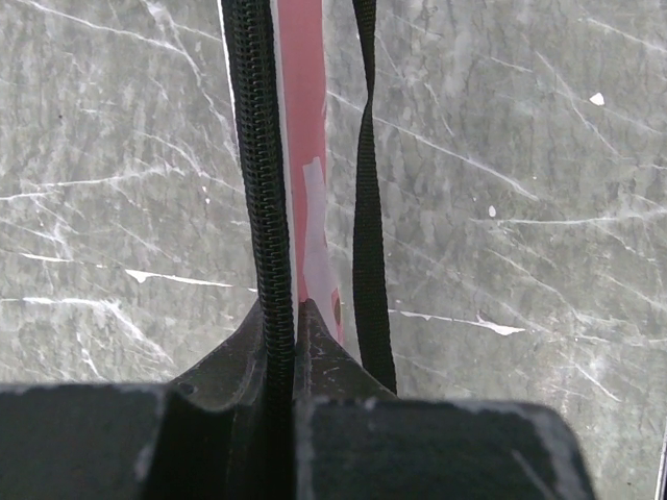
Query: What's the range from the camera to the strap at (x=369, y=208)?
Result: Its depth is about 14.0 inches.
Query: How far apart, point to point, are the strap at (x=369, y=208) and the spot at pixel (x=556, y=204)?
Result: approx 5.3 inches
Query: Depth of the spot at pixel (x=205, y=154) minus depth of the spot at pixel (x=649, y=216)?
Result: 2.1 inches more distance.
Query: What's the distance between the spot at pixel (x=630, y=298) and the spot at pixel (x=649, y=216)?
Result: 2.3 inches
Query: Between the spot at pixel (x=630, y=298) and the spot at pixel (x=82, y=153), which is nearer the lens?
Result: The spot at pixel (x=630, y=298).
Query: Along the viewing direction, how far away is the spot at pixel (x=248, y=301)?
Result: 14.6 inches or so.
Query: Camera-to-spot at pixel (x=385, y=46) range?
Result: That's 13.9 inches.
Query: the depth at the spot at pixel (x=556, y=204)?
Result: Estimated at 13.2 inches.
